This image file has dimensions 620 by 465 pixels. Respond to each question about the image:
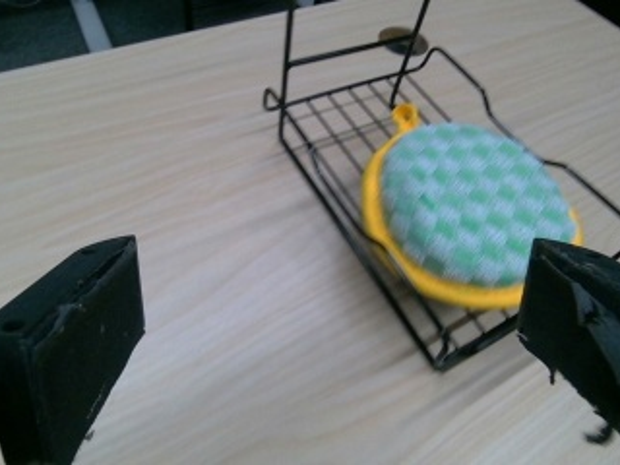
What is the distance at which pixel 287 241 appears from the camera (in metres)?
0.274

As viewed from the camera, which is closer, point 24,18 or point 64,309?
point 64,309

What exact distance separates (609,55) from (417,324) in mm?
386

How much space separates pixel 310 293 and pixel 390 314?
0.049 meters

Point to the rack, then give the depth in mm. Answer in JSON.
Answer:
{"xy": [347, 124], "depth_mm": 340}

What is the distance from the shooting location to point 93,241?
0.257 meters

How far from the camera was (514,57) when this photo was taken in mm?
419

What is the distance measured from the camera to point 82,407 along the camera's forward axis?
0.067m

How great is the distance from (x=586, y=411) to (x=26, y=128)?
1.336ft

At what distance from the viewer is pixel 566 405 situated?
238 millimetres

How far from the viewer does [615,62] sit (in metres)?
0.433

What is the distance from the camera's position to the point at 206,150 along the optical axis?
30.9 centimetres

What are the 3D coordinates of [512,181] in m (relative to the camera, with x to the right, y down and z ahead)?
(0.109, -0.028, 0.232)

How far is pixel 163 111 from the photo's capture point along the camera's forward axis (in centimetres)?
32.5

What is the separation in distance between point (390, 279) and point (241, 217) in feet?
0.344

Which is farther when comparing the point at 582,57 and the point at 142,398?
the point at 582,57

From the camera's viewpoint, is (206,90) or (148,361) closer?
(148,361)

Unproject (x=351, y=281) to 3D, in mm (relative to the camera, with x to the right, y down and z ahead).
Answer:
(26, 31, 263)
